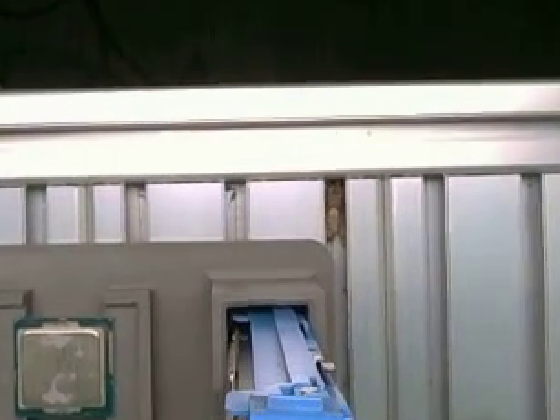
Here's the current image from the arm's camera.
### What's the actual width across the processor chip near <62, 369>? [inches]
Approx. 1.4 in

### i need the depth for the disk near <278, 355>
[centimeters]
Approx. 19.9 cm

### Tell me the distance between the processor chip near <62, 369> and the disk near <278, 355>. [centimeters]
Approx. 10.5 cm

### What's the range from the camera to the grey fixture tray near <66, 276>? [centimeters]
Approx. 27.7 cm

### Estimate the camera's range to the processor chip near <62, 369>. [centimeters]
Approx. 26.7 cm

